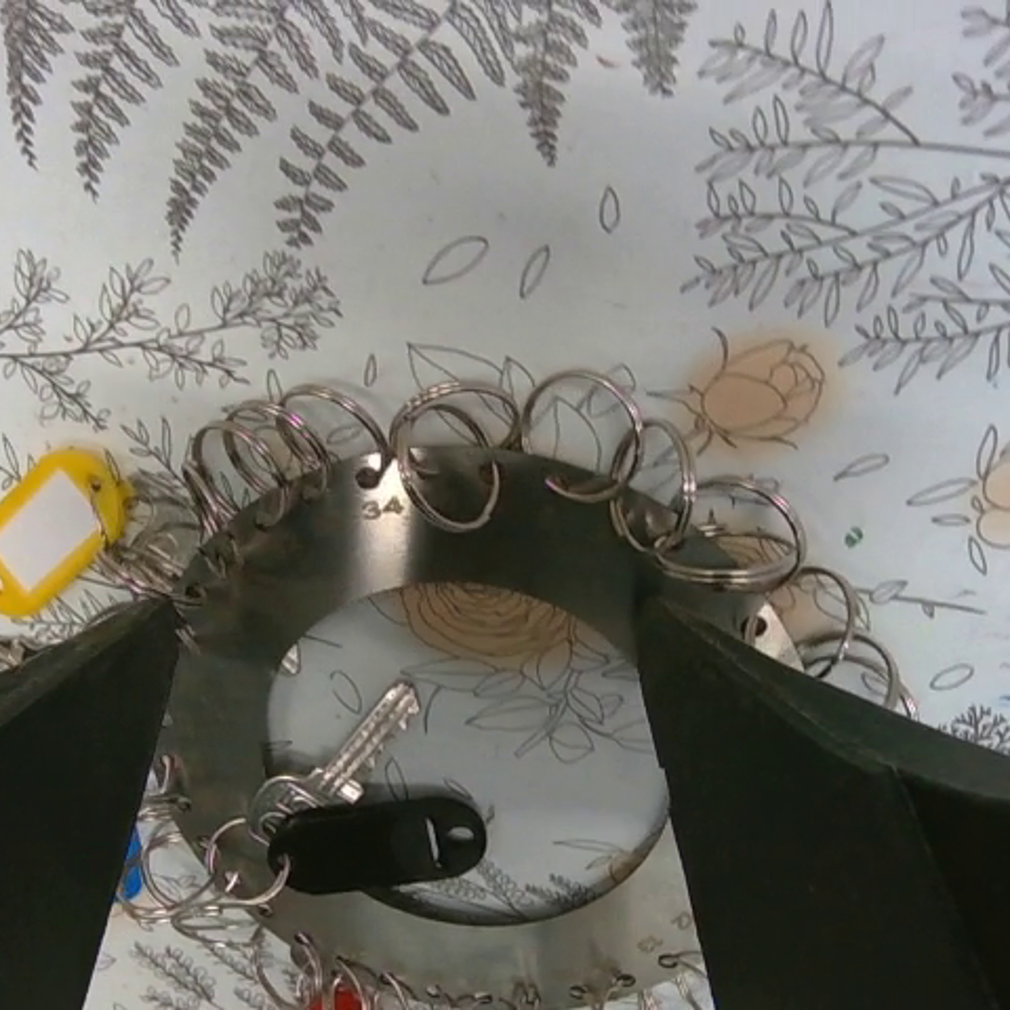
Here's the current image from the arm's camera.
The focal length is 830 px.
dist the yellow tag @ (43,535) to the black key @ (365,846) in inches? Number only. Answer: 4
Actual length of the black key @ (365,846), please. (Unit: inches) Number only. Answer: 2
